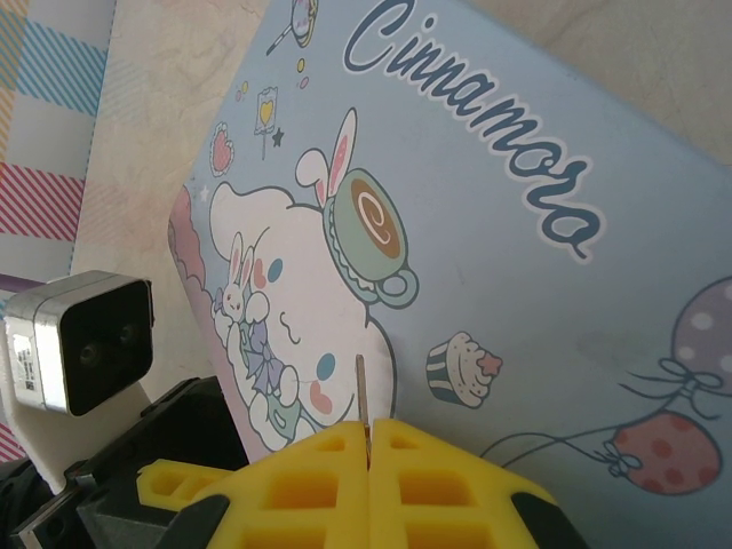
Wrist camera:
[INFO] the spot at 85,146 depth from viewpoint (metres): 0.606
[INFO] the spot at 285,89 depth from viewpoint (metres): 0.134
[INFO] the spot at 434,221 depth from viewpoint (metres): 0.091
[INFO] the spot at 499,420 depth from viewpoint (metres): 0.079
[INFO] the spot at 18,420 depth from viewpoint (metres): 0.150
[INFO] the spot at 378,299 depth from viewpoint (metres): 0.100
